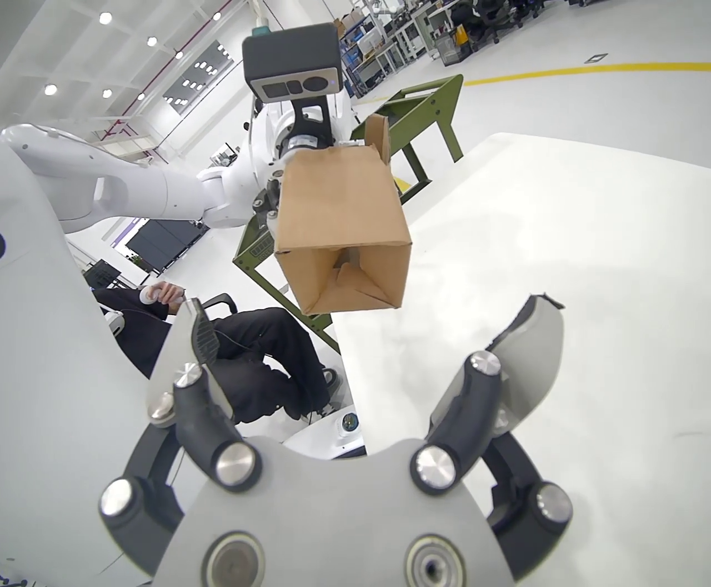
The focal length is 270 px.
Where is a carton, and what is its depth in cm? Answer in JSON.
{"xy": [341, 265], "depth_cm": 22.3}
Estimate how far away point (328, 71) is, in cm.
17.3
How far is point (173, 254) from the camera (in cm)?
482.2
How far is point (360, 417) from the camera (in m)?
0.417
